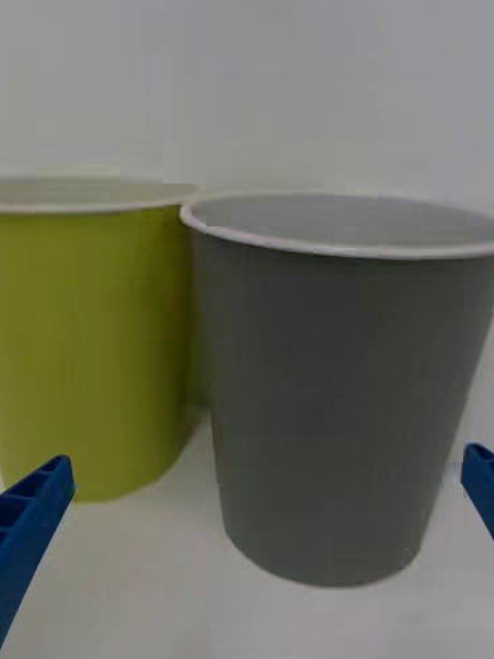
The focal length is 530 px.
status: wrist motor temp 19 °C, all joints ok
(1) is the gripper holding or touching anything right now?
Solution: No, the blue fingers are open and nothing is held between them.
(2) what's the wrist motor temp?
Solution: 19 °C
(3) The point at <15, 306> is how far from the gray bin at <351, 393>?
Solution: About 21.3 cm.
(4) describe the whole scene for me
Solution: Two tapered, cup-shaped containers with pale rims stand upright on a white surface against a plain light background. The left one is yellow-green and the right one is dark gray, slightly in front. Blue gripper fingers show at the left and right edges.
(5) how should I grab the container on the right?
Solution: Gently by the sides, don't squeeze hard.
(6) If you stretched a string from the light green bin at <75, 339> straight to the point at <384, 568>, how long would it be?
Solution: About 25.1 cm.
(7) Depth check: is the point at <28, 122> in front of the light green bin at <75, 339> from the camera's point of view?
Solution: No.
(8) Camera distance of the gray bin at <351, 393>?
Solution: About 27.2 cm.
